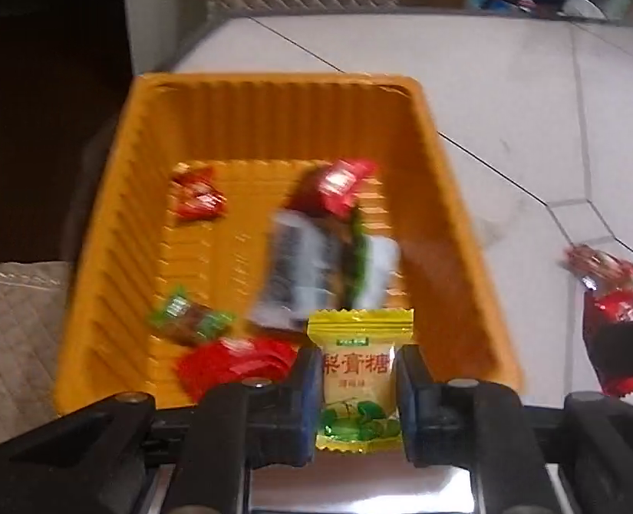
How far does the orange basket at (x=458, y=223) lie from the point of view of this shot (inches)?
12.5 inches
Along the viewing direction, how far away is the longer silver-and-white wrapper at (x=308, y=269) (inches)?
13.4 inches
Range to the yellow candy at (x=360, y=380) (inches)?
6.0 inches
